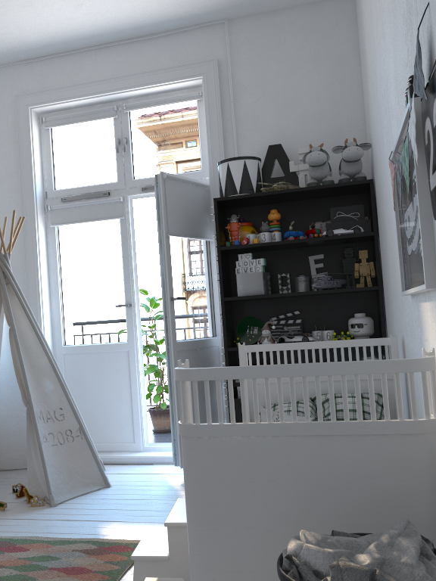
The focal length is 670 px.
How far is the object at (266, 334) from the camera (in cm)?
393.3
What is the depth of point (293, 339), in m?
3.972
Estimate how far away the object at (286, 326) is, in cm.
416.2
